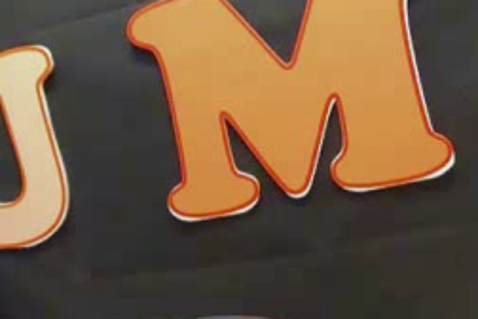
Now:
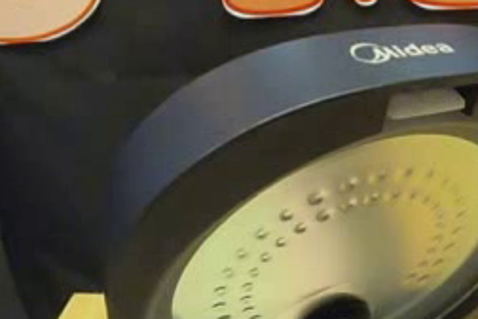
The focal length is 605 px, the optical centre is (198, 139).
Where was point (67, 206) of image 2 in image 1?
out of view
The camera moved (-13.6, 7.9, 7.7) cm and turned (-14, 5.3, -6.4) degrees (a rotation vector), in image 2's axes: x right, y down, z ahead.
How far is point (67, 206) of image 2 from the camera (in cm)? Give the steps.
Match in image 1: out of view, so can't triangulate
Estimated depth ~ 87.2 cm
